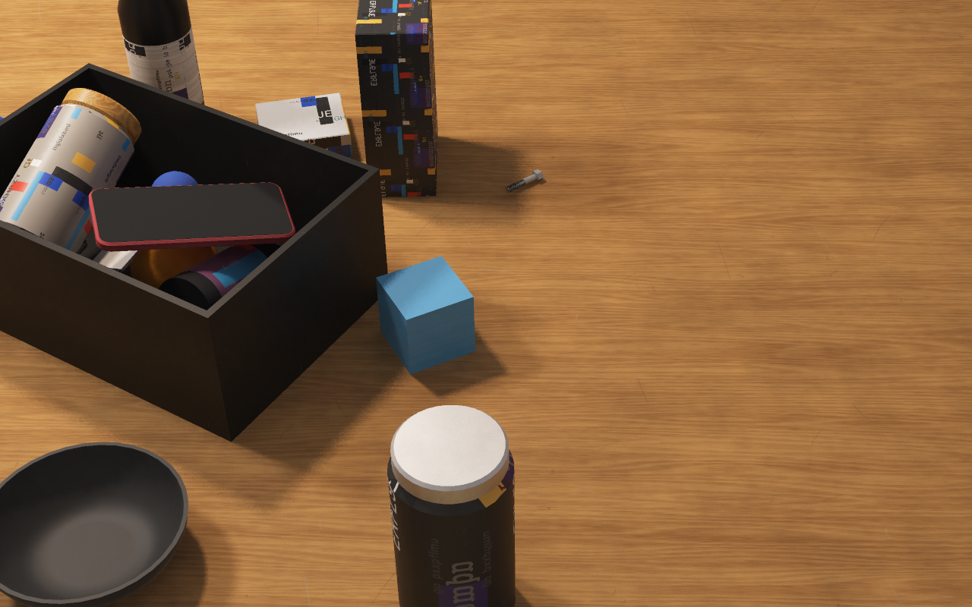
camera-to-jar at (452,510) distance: 33.3 inches
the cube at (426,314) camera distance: 42.9 inches
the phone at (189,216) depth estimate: 43.4 inches
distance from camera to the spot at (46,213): 43.8 inches
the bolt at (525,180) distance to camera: 51.0 inches
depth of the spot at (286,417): 42.8 inches
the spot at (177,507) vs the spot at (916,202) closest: The spot at (177,507)
